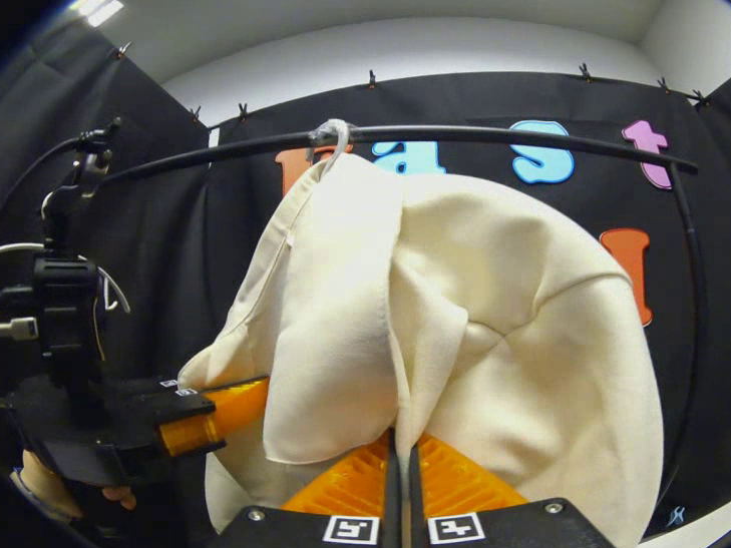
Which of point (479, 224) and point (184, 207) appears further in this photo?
point (184, 207)

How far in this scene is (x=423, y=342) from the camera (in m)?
0.137

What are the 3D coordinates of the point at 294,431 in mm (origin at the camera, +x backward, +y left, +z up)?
(-123, 33, -78)

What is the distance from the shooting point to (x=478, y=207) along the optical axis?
0.490ft

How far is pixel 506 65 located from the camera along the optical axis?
41.63 inches

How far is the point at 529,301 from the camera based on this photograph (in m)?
0.138

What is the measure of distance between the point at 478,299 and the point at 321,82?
148.1 cm

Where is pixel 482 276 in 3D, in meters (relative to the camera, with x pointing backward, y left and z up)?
(-0.151, -0.058, -0.001)

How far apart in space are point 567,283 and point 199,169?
52.57 inches

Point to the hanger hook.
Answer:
(333, 134)

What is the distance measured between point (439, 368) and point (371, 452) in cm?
5.1

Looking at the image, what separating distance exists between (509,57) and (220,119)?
141.4cm

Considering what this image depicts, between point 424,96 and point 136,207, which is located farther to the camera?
point 424,96

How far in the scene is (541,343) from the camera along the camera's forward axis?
0.130 meters

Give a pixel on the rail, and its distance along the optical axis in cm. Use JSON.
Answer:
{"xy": [513, 137], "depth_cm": 26.9}

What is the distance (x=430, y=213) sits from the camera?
16.0 cm

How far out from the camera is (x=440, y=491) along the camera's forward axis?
0.259 feet

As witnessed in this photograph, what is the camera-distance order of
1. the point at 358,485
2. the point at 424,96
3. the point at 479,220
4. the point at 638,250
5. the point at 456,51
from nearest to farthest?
the point at 358,485
the point at 479,220
the point at 638,250
the point at 424,96
the point at 456,51

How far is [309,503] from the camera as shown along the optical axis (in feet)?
0.247
